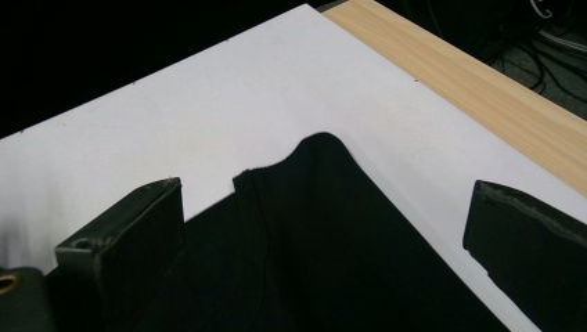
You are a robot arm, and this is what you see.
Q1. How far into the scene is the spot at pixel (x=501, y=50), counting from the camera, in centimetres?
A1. 127.0

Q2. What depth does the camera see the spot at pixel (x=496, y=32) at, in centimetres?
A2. 120.5

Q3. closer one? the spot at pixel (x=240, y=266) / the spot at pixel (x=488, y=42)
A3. spot at pixel (x=240, y=266)

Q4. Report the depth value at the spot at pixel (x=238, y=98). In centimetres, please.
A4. 32.2

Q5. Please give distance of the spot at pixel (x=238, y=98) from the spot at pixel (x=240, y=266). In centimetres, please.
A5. 18.0

